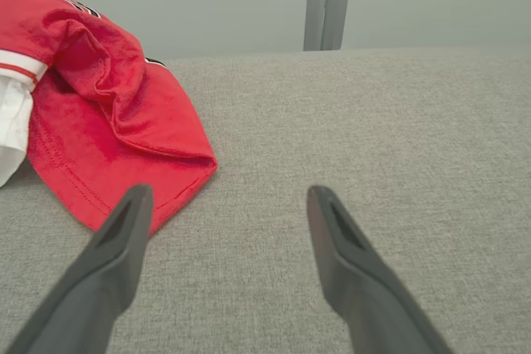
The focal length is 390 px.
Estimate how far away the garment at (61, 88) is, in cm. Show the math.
Real size ≈ 12.4 cm
Edges: (48, 185), (74, 1)
Apparent size = √((74 - 48)² + (185 - 1)²) = 186 px
Depth = focal length × real size / apparent size = 390 × 12.4 / 186 = 26.0 cm
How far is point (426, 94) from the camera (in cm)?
31.0
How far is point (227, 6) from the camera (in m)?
0.669
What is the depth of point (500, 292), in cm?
17.4
